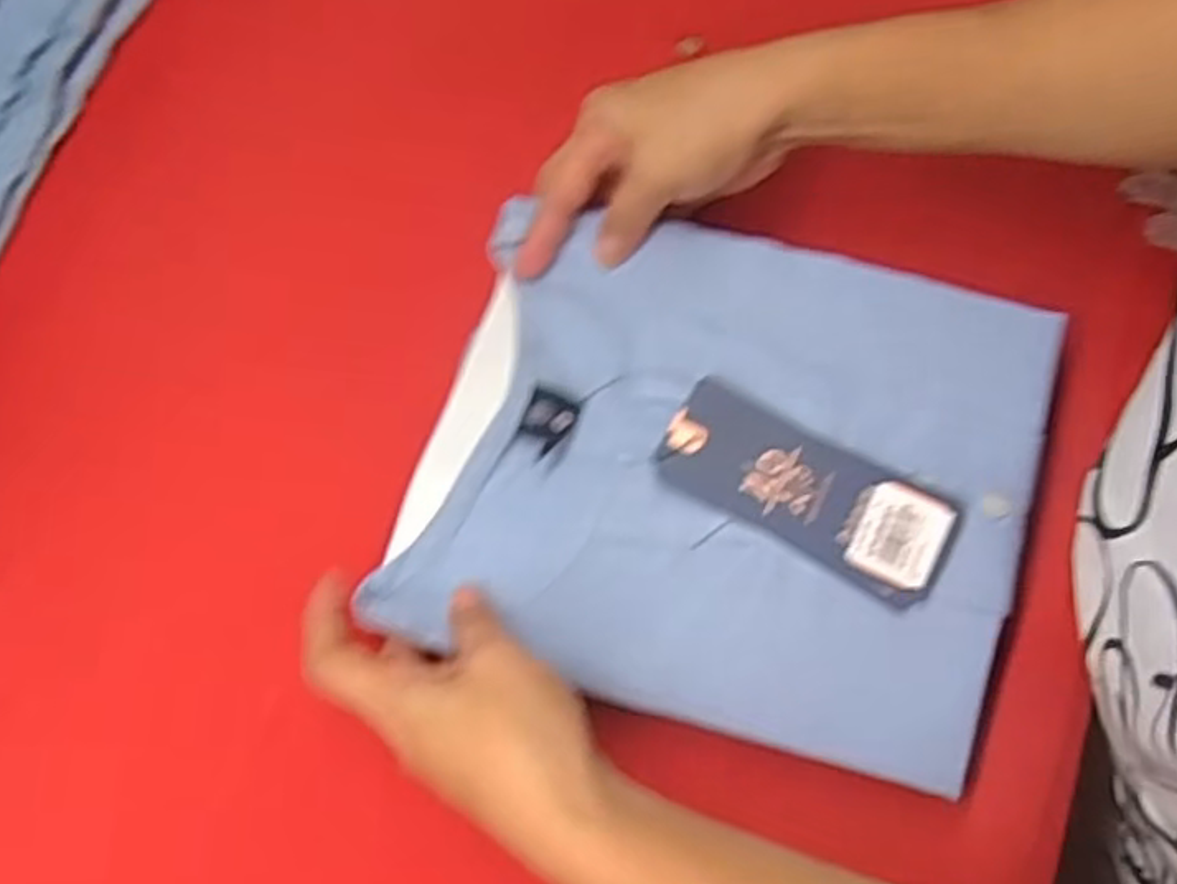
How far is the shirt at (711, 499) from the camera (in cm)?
43.0
